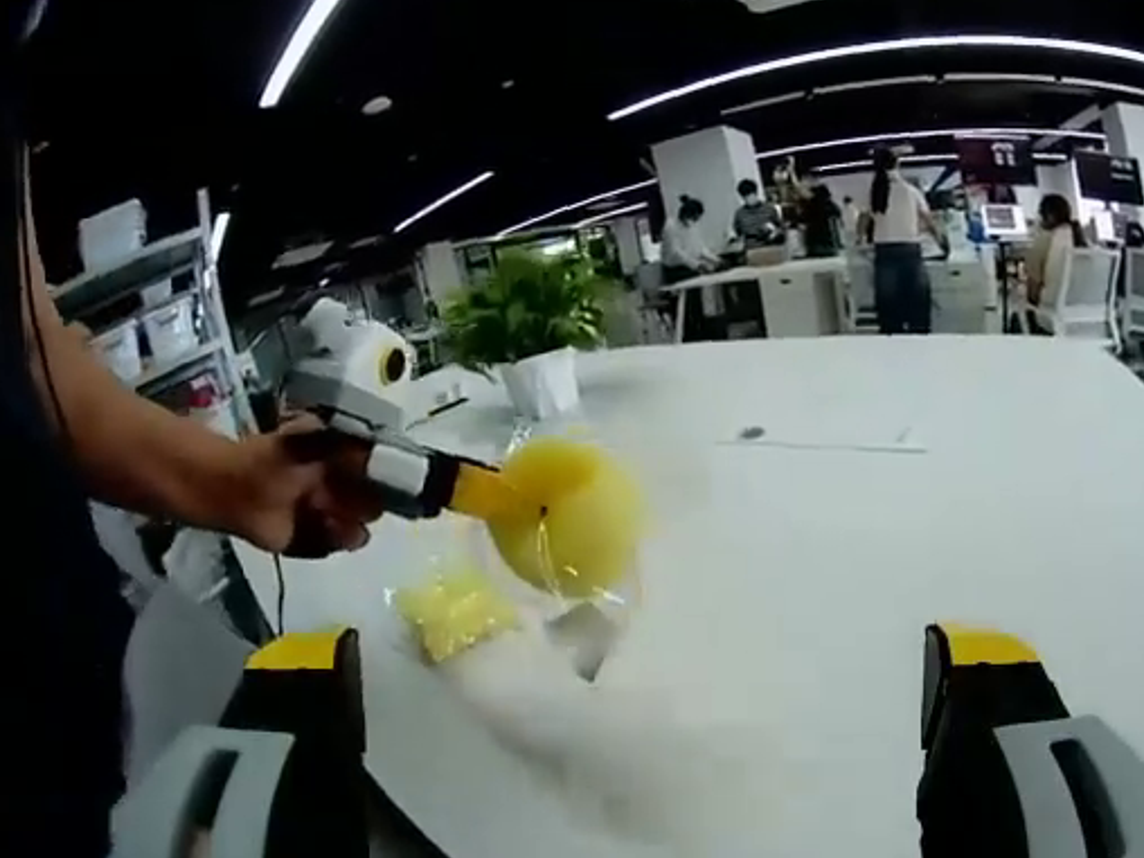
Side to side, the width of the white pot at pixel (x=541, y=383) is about 0.13 meters.
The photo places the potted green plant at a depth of 0.83 meters.
